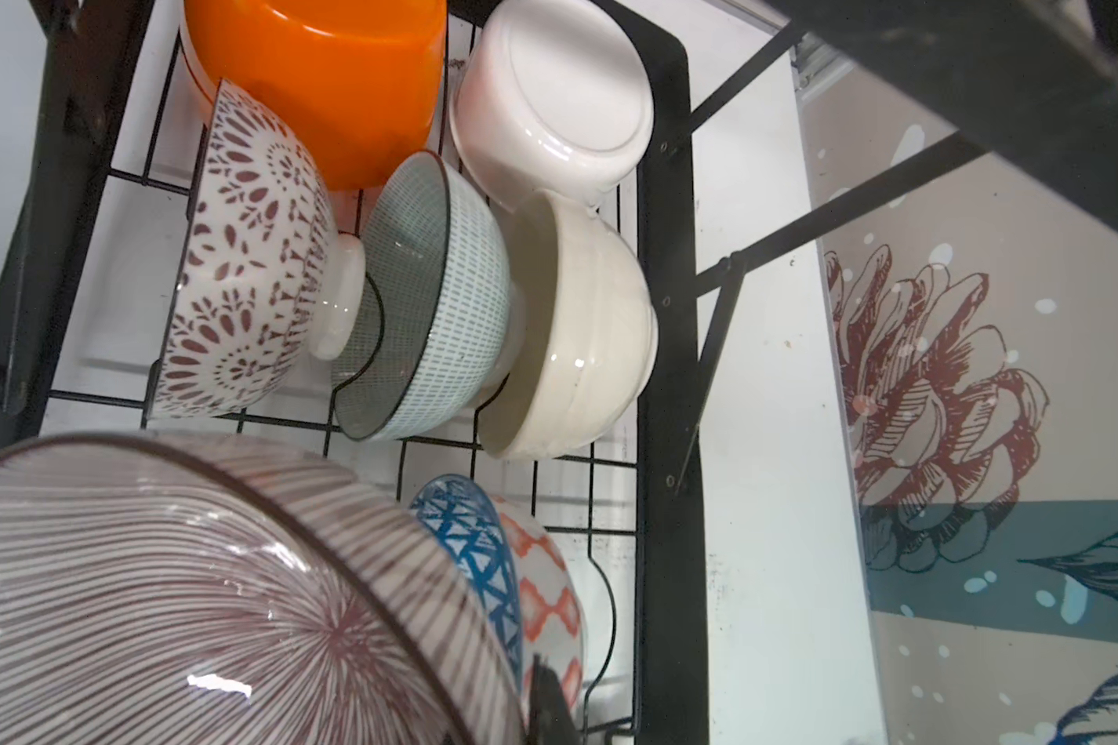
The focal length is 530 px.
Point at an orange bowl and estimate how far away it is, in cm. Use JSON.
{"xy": [312, 14], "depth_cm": 18.7}
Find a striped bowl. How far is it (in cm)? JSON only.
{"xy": [208, 651], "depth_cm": 12.3}
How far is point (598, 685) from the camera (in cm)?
29.1
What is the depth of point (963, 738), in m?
0.406
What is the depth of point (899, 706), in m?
0.446
